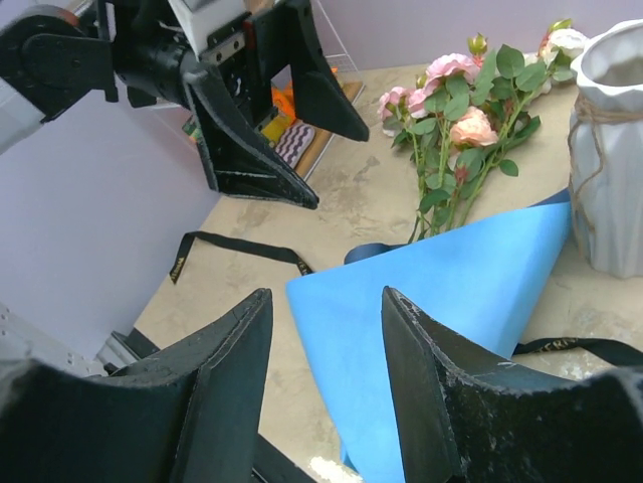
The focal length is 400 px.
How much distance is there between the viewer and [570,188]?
1.109 feet

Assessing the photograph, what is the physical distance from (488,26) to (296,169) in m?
0.40

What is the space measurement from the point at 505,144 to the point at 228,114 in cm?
42.5

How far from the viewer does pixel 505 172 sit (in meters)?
0.54

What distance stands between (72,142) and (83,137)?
0.066ft

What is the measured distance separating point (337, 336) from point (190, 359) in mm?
407

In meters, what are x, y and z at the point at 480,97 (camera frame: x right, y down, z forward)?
(0.211, -0.210, 0.548)

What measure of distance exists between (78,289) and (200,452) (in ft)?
2.64

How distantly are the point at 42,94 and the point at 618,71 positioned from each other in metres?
0.42

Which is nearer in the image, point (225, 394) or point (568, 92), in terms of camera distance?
point (225, 394)

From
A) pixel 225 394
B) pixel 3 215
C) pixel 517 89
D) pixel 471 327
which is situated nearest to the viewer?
pixel 225 394

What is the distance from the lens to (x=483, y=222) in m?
0.42

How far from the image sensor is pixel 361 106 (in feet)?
2.58

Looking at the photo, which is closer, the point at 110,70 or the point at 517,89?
the point at 110,70

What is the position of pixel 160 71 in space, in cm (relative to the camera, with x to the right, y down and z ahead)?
(-12.5, -12.9, 28.9)

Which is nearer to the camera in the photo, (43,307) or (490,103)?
(490,103)

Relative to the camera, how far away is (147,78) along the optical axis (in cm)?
29.7

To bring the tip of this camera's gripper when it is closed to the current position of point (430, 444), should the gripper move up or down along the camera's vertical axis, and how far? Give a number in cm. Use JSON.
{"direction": "down", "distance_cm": 2.1}

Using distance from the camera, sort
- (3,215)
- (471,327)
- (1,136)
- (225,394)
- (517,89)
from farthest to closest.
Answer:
(3,215)
(517,89)
(471,327)
(1,136)
(225,394)

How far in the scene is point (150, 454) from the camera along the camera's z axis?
5.6 centimetres

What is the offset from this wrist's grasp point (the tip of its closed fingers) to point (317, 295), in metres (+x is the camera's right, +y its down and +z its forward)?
(-0.013, 0.043, 0.359)

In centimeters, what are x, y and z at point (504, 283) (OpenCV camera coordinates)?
(17.2, 3.5, 38.7)

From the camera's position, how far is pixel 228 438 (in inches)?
3.38

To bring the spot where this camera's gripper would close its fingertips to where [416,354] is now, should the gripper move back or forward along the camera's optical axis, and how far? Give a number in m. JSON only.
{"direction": "back", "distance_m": 0.060}

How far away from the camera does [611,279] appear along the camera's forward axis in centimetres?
40.4

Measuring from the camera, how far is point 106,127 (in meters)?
0.70

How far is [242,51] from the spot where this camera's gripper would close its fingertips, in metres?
0.22
